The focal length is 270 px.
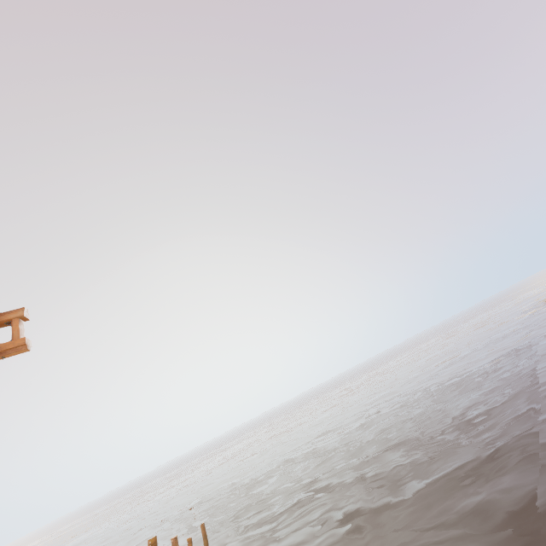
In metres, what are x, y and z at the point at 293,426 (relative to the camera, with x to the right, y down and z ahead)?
(3.97, 29.26, 51.88)

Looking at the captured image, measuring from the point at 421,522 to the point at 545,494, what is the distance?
3387mm

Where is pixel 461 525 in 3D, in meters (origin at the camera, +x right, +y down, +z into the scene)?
(5.13, 6.88, 7.45)

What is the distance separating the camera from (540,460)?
839cm

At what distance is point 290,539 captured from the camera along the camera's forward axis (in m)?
11.3

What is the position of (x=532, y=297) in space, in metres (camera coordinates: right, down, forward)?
(64.47, 6.03, 67.75)

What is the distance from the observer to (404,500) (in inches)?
391

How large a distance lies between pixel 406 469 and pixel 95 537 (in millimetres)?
52663

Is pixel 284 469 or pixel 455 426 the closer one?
pixel 455 426

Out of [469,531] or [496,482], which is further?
[496,482]

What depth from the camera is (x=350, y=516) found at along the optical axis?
35.1 ft

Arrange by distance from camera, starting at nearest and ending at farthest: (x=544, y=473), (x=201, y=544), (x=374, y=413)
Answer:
1. (x=544, y=473)
2. (x=201, y=544)
3. (x=374, y=413)

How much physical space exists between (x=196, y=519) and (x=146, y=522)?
15.8 meters

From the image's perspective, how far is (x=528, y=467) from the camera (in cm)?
832

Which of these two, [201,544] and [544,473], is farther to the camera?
[201,544]

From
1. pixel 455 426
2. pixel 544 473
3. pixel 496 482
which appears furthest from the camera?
pixel 455 426

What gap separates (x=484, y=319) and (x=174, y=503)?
278 ft

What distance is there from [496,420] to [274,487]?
15.2m

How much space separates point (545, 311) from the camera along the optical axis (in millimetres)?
35812

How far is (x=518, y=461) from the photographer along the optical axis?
8844mm

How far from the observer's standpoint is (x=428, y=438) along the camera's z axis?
14.3 meters

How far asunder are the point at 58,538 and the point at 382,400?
98.9 metres

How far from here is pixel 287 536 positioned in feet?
38.3
